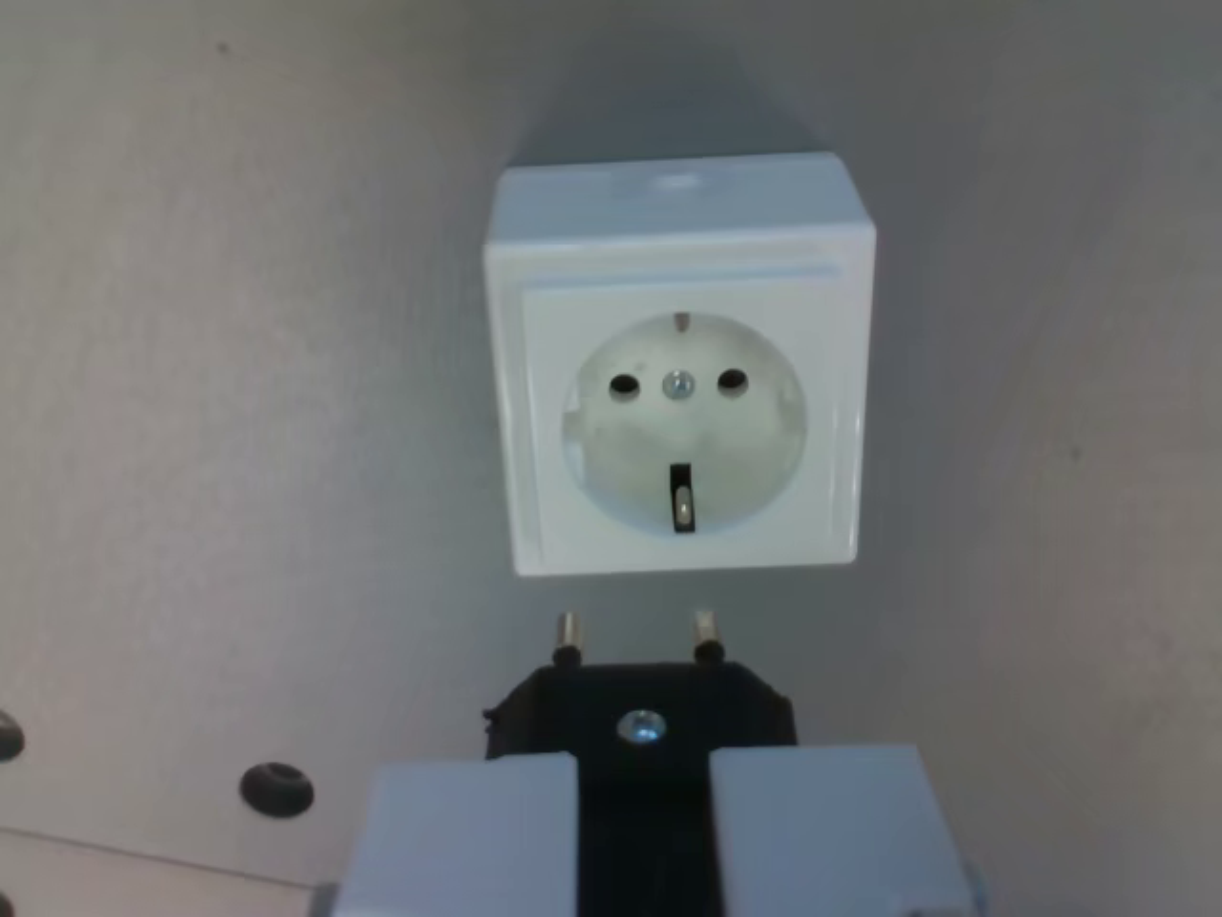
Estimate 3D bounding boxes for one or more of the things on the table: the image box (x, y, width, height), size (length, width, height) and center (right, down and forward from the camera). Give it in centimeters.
white power socket: [485, 153, 389, 422], [6.0, 5.8, 5.2], [1.1, -1.9, 20.7] cm

